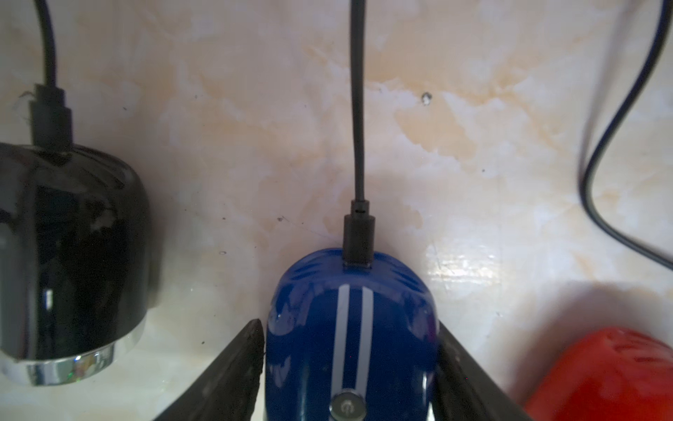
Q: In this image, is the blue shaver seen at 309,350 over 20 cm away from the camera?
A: No
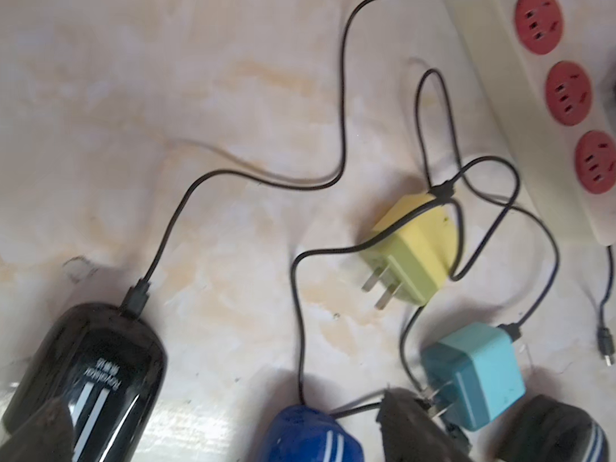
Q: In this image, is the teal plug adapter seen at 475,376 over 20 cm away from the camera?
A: Yes
